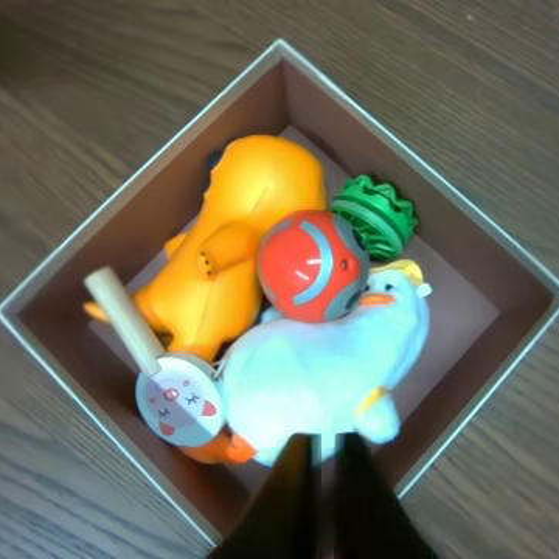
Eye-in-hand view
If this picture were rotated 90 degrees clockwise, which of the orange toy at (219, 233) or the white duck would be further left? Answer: The white duck
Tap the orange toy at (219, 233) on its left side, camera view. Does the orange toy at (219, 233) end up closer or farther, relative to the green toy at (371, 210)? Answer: Closer
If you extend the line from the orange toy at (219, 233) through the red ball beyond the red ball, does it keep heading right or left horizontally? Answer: Right
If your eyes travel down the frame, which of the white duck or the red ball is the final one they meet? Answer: The white duck
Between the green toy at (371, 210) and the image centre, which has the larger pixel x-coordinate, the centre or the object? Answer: The object
